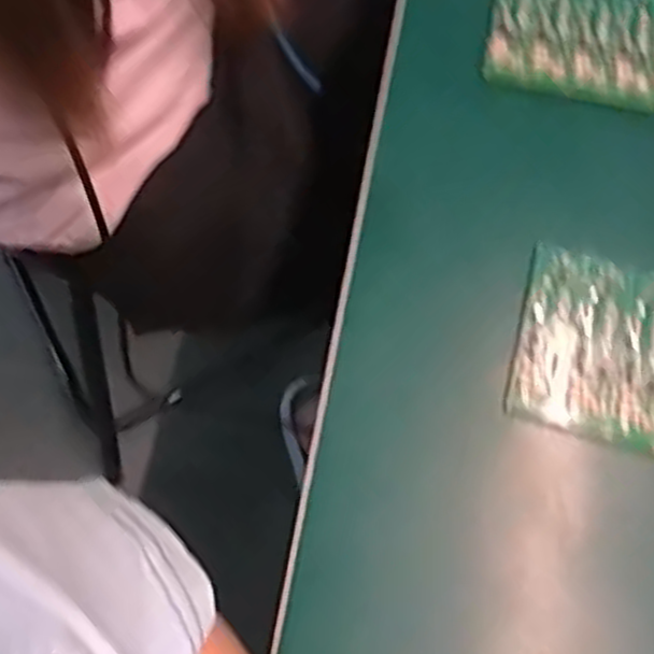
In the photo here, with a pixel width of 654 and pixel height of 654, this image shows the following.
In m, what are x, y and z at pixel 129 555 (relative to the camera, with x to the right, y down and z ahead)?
(-0.067, 0.077, 0.298)

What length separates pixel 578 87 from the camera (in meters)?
0.43

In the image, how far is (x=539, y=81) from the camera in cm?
43.2

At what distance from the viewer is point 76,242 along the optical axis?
60.9cm

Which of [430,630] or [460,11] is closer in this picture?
[460,11]

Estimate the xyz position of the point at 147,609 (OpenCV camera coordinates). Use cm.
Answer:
(-5.8, 9.1, 28.6)

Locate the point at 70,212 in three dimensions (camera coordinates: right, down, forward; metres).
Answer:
(-0.179, -0.081, 0.585)

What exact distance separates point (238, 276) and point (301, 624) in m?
0.32

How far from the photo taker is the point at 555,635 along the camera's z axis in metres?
0.64

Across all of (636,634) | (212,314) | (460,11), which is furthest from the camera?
(212,314)

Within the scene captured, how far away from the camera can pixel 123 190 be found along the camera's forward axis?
584 millimetres

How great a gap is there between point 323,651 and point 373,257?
35.5cm

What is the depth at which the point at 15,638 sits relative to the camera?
0.754 ft

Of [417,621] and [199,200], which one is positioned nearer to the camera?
[199,200]

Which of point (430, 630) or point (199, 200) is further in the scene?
point (430, 630)

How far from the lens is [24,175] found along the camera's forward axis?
0.56 m

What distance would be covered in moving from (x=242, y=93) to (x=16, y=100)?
146 millimetres

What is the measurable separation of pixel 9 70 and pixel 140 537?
0.31 meters

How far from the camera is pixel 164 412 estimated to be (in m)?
1.06

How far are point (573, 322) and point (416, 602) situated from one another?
0.42 metres

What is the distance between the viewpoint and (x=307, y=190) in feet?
2.00

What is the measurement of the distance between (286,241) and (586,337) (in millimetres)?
292

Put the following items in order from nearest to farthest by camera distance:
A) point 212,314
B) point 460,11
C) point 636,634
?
1. point 460,11
2. point 636,634
3. point 212,314
